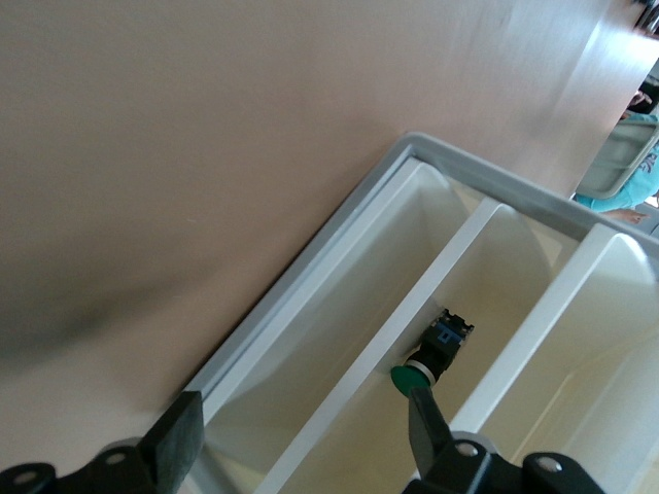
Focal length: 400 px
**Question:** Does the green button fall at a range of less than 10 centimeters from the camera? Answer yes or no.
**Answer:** No.

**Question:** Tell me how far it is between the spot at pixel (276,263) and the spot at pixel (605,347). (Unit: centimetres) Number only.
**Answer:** 25.4

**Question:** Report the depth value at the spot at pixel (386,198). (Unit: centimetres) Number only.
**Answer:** 28.2

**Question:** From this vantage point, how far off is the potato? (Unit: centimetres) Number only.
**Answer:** Not in view.

